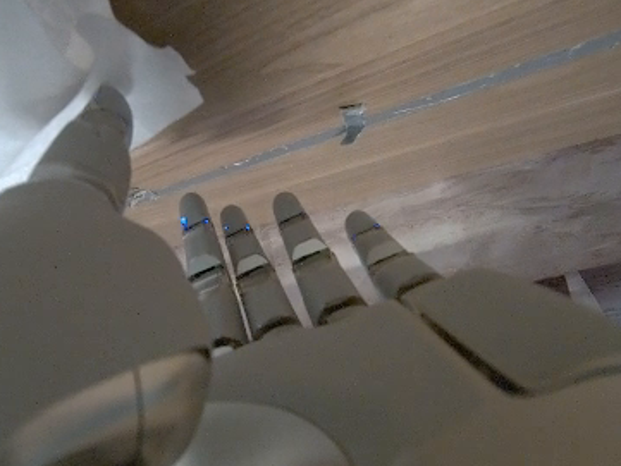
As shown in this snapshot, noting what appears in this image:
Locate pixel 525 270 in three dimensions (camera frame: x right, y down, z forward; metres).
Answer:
(0.212, 0.036, 0.465)

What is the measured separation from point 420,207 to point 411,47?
0.332 meters

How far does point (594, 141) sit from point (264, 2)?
18.01 inches

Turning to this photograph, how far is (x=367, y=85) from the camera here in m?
0.210

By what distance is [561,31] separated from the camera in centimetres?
21.4

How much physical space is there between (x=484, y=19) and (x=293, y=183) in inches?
8.02

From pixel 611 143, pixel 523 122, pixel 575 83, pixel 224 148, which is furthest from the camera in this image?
pixel 611 143

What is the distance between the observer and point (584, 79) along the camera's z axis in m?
0.289

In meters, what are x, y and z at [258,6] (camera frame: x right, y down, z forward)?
(-0.018, -0.070, 0.129)

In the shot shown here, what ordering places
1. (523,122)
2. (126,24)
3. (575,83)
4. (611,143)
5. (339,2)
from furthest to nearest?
1. (611,143)
2. (523,122)
3. (575,83)
4. (339,2)
5. (126,24)

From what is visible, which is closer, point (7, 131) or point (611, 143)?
point (7, 131)

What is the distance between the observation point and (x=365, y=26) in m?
0.160

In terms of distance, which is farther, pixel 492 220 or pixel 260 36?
pixel 492 220

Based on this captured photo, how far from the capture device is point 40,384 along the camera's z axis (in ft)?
0.118

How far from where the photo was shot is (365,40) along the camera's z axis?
0.169m

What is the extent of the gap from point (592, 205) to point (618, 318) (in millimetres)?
102

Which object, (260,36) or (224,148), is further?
(224,148)

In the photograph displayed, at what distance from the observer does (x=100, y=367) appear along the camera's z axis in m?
0.039

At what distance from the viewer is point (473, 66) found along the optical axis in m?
0.223

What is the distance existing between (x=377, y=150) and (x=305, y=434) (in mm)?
293

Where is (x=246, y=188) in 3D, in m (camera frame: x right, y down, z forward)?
(-0.059, -0.037, 0.343)

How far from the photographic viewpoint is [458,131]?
0.331 metres

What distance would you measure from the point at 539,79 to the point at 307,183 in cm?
17.7
